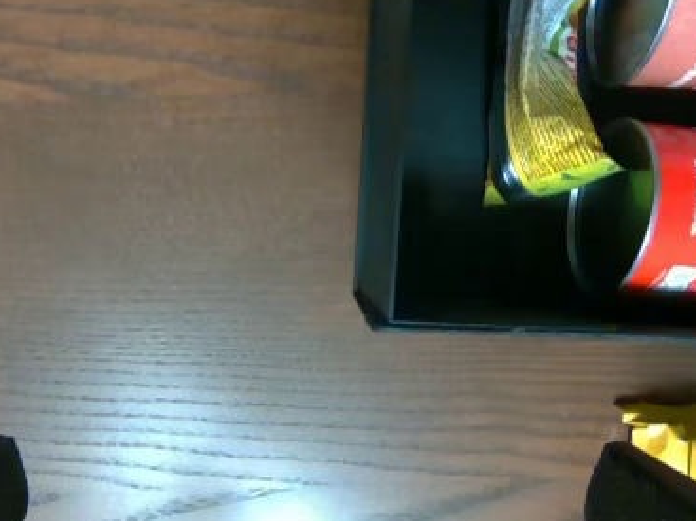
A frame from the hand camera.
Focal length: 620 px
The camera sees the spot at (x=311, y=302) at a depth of 279 mm.
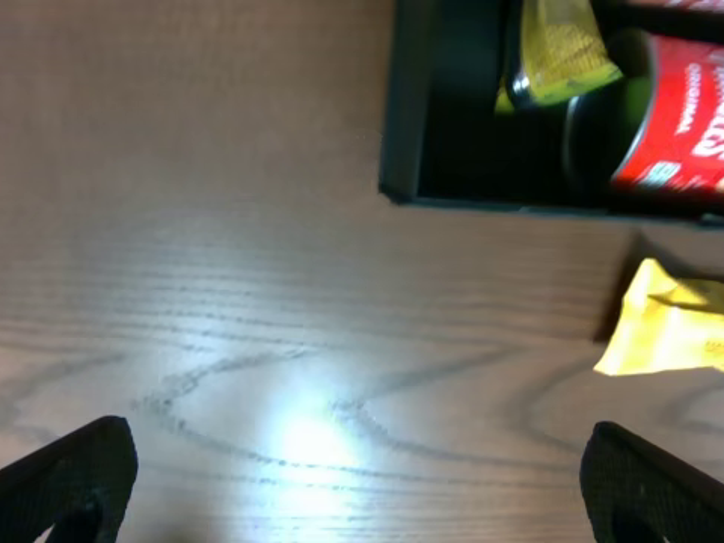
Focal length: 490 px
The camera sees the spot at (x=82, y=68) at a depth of 235 mm.
